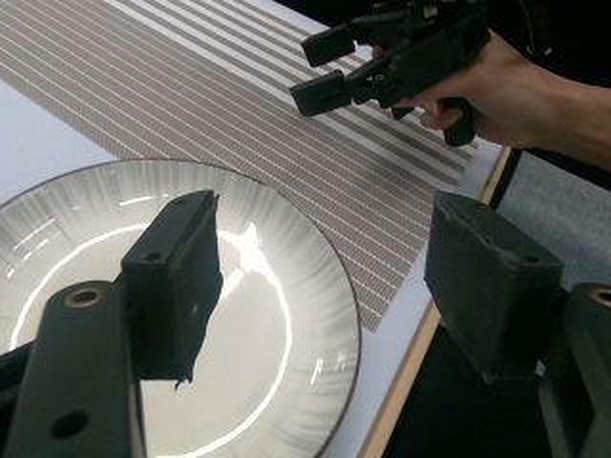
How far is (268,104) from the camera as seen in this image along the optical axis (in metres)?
0.37

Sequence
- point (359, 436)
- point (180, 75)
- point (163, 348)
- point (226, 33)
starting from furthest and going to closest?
point (226, 33)
point (180, 75)
point (359, 436)
point (163, 348)

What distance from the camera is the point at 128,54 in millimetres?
372

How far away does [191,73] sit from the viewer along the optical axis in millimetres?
374

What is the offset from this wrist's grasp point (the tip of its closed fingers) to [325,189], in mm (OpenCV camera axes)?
(12, -25, 205)

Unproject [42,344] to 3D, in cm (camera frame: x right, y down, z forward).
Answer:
(-3.9, 1.7, 6.0)

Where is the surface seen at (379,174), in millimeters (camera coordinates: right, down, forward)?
(59, -44, 337)

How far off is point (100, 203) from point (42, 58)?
207 mm

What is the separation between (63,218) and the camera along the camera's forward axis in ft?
0.71

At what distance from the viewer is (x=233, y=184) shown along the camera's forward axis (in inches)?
9.59

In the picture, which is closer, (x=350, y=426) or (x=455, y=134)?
(x=350, y=426)

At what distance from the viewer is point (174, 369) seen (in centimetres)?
8.0

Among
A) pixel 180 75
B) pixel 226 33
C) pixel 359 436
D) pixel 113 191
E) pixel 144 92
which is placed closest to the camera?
pixel 359 436

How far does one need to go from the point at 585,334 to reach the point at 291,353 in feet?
0.54

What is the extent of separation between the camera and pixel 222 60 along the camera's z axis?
398 millimetres

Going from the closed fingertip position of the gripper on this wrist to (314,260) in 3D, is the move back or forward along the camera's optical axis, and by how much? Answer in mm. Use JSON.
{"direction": "forward", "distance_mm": 121}

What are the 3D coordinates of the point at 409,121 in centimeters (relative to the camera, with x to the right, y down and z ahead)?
(9.9, -10.3, 39.6)

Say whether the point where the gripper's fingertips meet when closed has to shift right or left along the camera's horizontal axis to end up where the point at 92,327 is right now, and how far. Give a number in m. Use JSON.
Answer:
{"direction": "left", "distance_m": 0.035}

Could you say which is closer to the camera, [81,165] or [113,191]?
[113,191]

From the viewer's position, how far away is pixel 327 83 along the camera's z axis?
0.911ft

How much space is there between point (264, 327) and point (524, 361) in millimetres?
157

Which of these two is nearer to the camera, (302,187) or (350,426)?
(350,426)

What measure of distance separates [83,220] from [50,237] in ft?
0.06

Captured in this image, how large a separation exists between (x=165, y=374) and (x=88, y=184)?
17.6 cm

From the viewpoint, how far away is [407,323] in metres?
0.26

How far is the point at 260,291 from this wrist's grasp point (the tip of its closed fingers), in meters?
0.13

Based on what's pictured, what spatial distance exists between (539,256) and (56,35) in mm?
437
